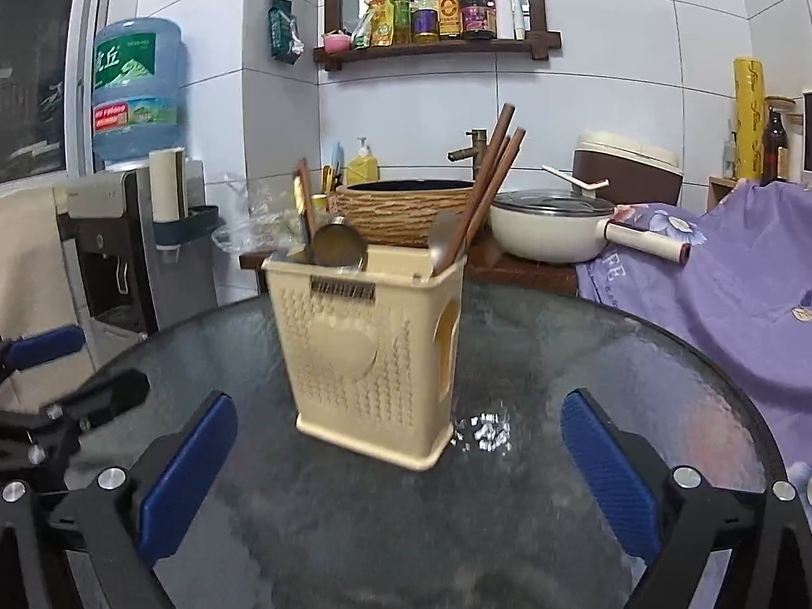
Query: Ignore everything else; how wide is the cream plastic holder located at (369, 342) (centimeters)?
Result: about 13.8 cm
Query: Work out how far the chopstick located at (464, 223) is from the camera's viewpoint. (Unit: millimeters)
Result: about 282 mm
